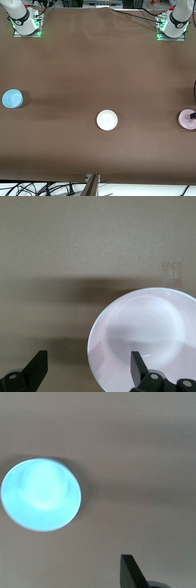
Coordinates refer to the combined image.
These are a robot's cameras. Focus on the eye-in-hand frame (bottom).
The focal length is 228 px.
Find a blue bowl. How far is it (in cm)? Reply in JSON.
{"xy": [41, 493], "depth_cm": 38.3}
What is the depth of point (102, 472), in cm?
36.5
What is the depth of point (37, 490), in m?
0.381
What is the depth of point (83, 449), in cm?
35.3
